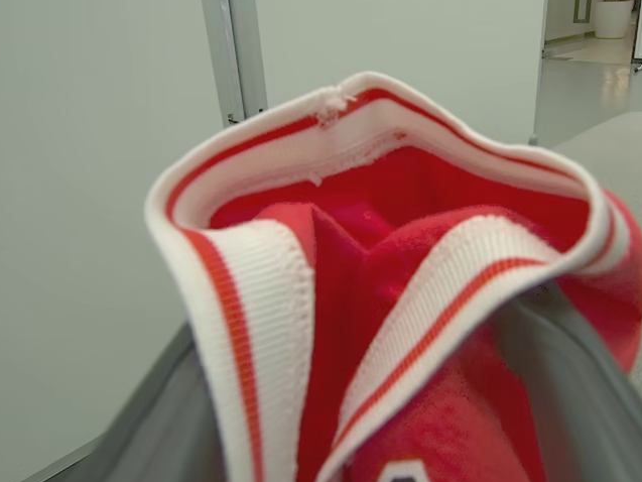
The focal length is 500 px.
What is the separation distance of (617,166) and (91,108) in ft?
2.670

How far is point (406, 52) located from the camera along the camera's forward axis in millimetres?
965

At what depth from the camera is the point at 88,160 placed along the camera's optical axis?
0.656 m

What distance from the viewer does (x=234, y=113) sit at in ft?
2.508

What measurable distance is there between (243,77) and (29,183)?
326 millimetres

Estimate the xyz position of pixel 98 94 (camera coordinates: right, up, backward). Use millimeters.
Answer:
(-279, 185, -635)

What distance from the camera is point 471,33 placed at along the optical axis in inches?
42.57

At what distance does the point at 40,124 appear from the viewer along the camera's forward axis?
60.7 centimetres

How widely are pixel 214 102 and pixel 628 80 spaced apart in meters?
3.139

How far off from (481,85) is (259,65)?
2.114 ft

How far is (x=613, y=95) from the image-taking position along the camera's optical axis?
2601mm

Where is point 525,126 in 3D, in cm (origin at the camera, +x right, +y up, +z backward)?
(60.0, 33.3, -137.6)

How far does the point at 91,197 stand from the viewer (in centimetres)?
67.2

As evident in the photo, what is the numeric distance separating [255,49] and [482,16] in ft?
2.041

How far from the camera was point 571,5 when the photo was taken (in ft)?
12.361

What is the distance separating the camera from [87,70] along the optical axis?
0.619 meters

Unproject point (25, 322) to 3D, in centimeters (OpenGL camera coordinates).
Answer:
(-37.3, -10.2, -67.0)

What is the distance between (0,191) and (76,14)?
0.226 meters
